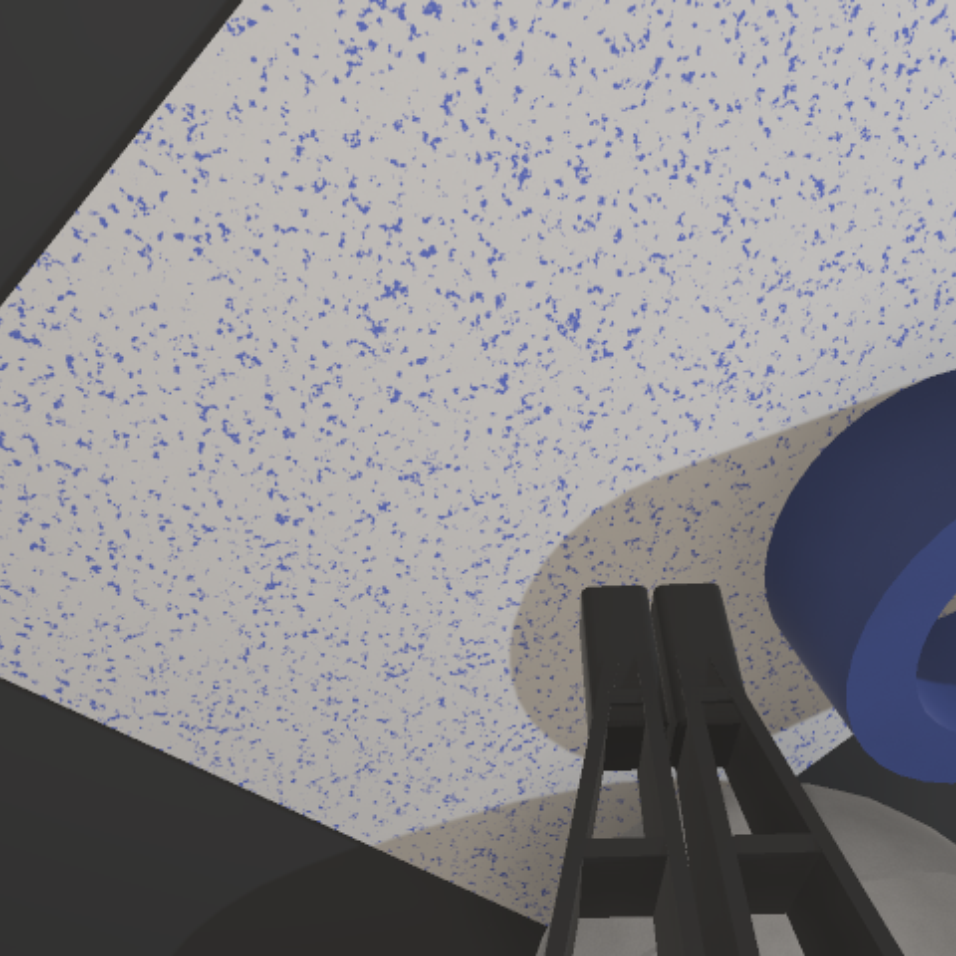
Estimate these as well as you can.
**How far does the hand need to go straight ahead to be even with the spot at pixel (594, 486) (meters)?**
0.082 m

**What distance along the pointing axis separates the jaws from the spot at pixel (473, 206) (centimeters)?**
9.5 cm

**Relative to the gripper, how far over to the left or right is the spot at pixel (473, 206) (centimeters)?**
2.9 cm left

